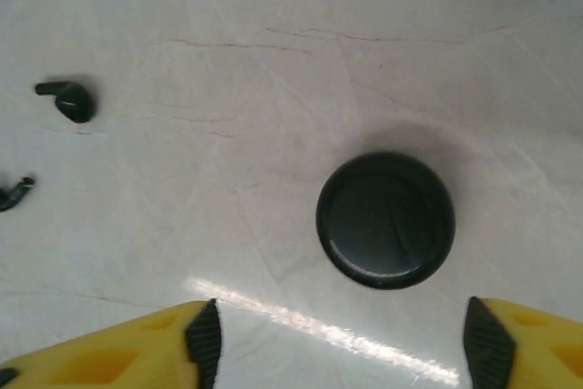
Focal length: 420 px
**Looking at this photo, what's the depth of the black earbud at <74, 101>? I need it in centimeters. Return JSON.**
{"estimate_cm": 18.2}

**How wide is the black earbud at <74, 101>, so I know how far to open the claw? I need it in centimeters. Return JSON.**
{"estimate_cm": 1.4}

